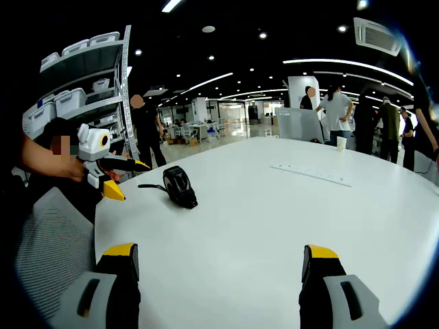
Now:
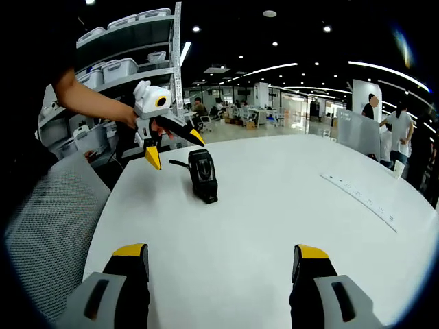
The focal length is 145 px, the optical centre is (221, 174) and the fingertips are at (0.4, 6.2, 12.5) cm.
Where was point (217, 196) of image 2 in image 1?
[197, 201]
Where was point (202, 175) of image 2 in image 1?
[181, 186]
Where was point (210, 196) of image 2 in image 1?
[191, 201]
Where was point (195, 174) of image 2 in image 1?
[174, 187]
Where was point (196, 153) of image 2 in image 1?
[171, 170]
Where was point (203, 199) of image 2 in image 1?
[185, 206]
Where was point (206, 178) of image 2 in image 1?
[184, 188]
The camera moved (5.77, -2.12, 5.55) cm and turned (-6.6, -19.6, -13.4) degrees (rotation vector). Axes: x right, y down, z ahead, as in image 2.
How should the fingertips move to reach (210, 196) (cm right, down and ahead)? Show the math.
Match in image 1: (191, 201)
Lens distortion: small
Corrected for the turn = (191, 201) rotated by (6.6, 19.6, 13.4) degrees = (237, 182)
Shift in x = 237 - 210 = 27 px
Pixels from centre = 237 - 221 = 16 px
Depth = (focal length × move right - pixels from centre × move ahead) / shift = (145 × 5.77 - 16 × 5.55) / 27 = (836.65 - 88.8) / 27 = 747.85 / 27 = 27.7 cm
Right of the camera = (x - centre x) × depth / focal length = (210 - 221) × 27.7 / 145 = -2.1 cm
Down from the camera = (y - centre y) × depth / focal length = (196 - 174) × 27.7 / 145 = 4.2 cm
Offset = (right, down, depth) - fingertips = (-2.1, 4.2, 27.7) - (0.4, 6.2, 12.5) = (-2.5, -2.0, 15.2) cm
Would the fingertips close on that exact spot? no
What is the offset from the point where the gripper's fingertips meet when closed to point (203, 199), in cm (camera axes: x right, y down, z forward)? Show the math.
Match in image 1: (185, 206)
Lens distortion: small
Corrected for the turn = (185, 206) rotated by (6.6, 19.6, 13.4) degrees = (231, 185)
Shift in x = 231 - 203 = 28 px
Pixels from centre = 231 - 221 = 10 px
Depth = (focal length × move right - pixels from centre × move ahead) / shift = (145 × 5.77 - 10 × 5.55) / 28 = (836.65 - 55.5) / 28 = 781.15 / 28 = 27.9 cm
Right of the camera = (x - centre x) × depth / focal length = (203 - 221) × 27.9 / 145 = -3.5 cm
Down from the camera = (y - centre y) × depth / focal length = (199 - 174) × 27.9 / 145 = 4.8 cm
Offset = (right, down, depth) - fingertips = (-3.5, 4.8, 27.9) - (0.4, 6.2, 12.5) = (-3.9, -1.4, 15.4) cm
Would the fingertips close on that exact spot? no
